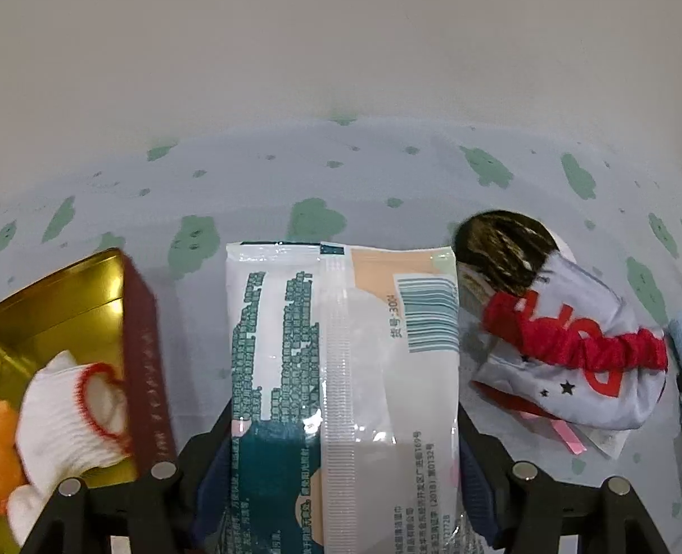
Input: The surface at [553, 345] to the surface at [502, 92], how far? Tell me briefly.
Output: I get 29.9 cm.
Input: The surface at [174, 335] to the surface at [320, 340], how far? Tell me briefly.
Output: I get 14.1 cm.
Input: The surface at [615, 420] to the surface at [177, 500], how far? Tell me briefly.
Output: I get 19.7 cm.
